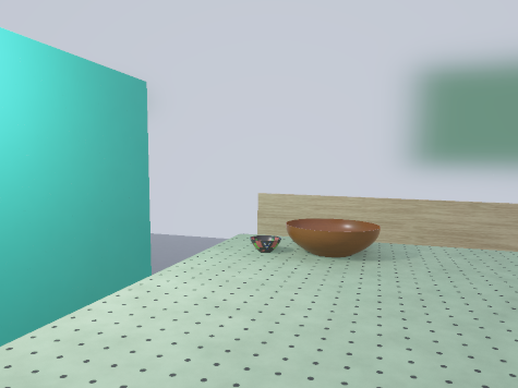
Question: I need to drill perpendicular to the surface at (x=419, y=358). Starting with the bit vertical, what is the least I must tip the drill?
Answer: 0 degrees

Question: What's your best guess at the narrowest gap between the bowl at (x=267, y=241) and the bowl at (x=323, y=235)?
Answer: 0.022m

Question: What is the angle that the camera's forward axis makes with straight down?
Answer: 86 degrees

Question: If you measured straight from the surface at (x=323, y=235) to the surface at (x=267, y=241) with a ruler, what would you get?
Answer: 0.157m

